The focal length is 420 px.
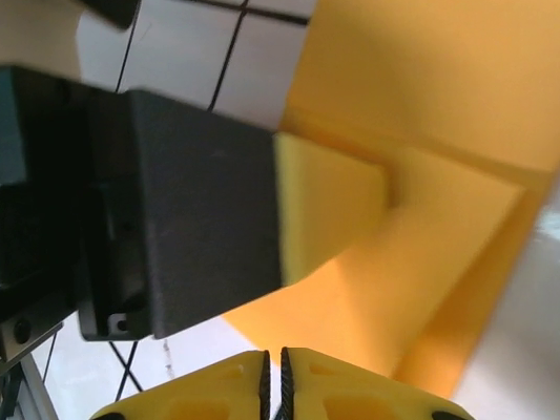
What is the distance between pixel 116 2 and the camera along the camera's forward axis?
0.384 ft

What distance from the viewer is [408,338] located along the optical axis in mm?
124

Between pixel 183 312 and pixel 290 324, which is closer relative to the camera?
pixel 183 312

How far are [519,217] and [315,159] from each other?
0.181 ft

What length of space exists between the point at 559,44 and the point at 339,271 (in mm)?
87

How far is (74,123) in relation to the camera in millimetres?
97

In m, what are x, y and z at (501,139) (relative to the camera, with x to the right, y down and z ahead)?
(0.058, -0.019, 0.111)

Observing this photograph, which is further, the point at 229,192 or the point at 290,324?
the point at 290,324

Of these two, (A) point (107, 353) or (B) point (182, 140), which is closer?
(B) point (182, 140)

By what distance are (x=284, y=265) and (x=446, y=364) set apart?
5.9cm

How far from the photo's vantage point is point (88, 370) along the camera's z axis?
0.267 meters

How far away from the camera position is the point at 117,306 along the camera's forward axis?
0.356ft

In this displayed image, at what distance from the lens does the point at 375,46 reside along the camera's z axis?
138 mm

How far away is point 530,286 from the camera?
10.4cm

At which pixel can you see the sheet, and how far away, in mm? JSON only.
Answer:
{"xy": [436, 87], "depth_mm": 123}

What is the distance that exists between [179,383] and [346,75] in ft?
0.375

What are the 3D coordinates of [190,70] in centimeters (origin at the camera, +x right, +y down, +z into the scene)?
(-4.5, -7.0, 20.8)

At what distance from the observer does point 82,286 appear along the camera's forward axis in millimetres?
103
